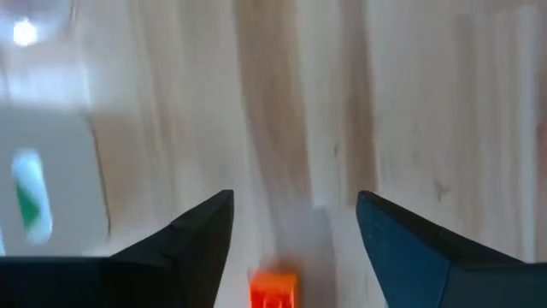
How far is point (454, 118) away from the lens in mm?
168

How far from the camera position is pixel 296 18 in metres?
0.182

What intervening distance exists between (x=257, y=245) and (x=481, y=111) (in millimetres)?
174

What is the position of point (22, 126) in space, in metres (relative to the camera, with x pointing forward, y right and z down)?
(0.249, -0.230, -0.028)

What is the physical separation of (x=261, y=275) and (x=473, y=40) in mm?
208

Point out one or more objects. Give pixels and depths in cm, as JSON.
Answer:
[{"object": "red-orange block", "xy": [273, 289], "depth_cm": 19.1}]

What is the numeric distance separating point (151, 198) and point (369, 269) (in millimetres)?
179

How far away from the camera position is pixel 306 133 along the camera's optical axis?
0.191 m

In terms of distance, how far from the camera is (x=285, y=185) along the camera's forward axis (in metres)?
0.200

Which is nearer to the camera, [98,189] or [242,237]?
[242,237]

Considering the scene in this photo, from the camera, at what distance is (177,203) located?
0.735 feet

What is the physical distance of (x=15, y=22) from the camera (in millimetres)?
236

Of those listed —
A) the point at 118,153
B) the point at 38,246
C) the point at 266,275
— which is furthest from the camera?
the point at 38,246

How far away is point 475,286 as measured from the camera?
53 millimetres

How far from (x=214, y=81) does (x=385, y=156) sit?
13.1 cm

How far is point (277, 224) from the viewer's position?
0.206 meters

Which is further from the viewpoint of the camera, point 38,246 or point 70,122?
point 38,246

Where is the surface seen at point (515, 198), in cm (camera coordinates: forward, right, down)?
(16.7, 14.7, 2.6)
